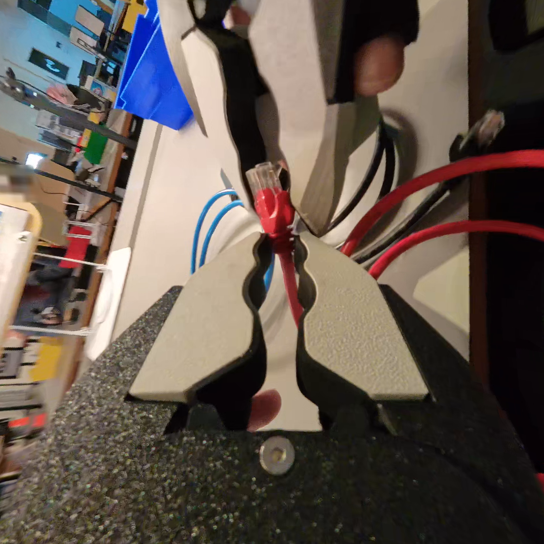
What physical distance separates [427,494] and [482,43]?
0.753ft

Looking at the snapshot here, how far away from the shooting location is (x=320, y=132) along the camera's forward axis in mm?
97

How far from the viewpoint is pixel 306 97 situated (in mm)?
95

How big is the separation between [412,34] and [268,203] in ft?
0.257

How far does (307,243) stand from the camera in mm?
115

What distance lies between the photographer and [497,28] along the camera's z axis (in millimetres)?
233

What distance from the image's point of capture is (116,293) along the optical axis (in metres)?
0.577

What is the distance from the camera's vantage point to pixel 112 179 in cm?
170.7

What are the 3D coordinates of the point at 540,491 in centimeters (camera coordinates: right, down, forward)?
(4.6, 3.7, 5.0)

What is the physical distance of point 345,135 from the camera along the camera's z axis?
102 millimetres

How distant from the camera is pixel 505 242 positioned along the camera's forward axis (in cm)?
18.6

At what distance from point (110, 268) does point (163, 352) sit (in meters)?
0.664

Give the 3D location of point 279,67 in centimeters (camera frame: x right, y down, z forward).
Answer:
(0.3, -7.1, 9.6)

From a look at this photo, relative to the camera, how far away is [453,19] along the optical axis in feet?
0.546

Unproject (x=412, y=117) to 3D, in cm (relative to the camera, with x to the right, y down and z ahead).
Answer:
(8.9, -9.9, 17.7)

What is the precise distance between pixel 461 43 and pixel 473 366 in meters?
0.181

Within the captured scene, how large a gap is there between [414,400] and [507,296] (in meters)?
0.196
